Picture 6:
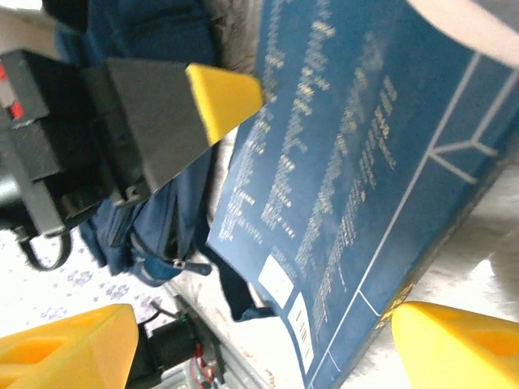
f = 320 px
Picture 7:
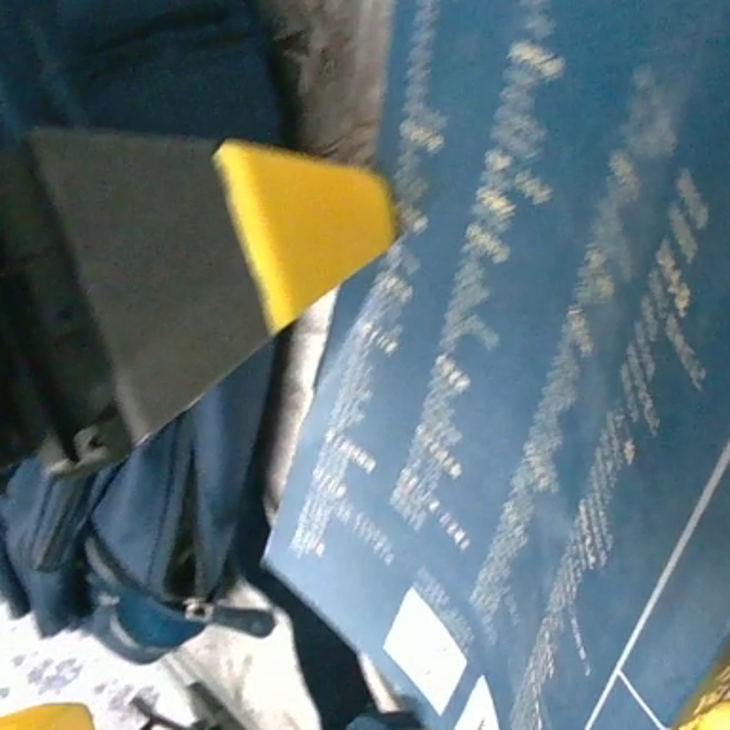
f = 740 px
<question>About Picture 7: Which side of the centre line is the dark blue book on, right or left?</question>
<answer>Right</answer>
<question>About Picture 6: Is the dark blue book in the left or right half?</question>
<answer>Right</answer>
